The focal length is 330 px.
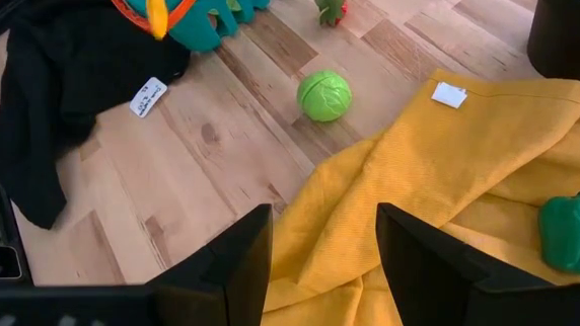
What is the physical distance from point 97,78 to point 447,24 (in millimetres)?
427

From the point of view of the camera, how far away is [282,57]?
38.4 centimetres

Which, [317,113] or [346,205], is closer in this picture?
[346,205]

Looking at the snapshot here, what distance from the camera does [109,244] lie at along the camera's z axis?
13.90 inches

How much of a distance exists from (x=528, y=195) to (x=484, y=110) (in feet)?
0.254

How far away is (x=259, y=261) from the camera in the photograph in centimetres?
8.4

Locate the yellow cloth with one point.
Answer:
(453, 170)

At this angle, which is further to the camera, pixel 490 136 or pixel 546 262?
pixel 490 136

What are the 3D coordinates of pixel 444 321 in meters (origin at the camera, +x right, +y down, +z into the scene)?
(0.031, 0.032, 0.065)

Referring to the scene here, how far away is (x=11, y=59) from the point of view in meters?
0.453

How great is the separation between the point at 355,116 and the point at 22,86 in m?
0.426

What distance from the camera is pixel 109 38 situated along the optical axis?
1.476 feet

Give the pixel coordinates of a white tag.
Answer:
(149,97)

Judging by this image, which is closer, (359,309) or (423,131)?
(359,309)

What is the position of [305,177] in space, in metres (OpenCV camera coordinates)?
(0.016, 0.014, 0.321)

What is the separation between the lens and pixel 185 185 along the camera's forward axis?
0.355m

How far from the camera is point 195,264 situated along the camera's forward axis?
66mm

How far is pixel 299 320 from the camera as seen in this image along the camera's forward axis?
26.3 cm

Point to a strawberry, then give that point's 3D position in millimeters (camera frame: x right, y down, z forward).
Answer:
(329,6), at (43, -172, 357)

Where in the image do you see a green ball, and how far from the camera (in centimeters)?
(323, 95), 30.4 centimeters

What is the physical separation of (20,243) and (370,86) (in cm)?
43.2
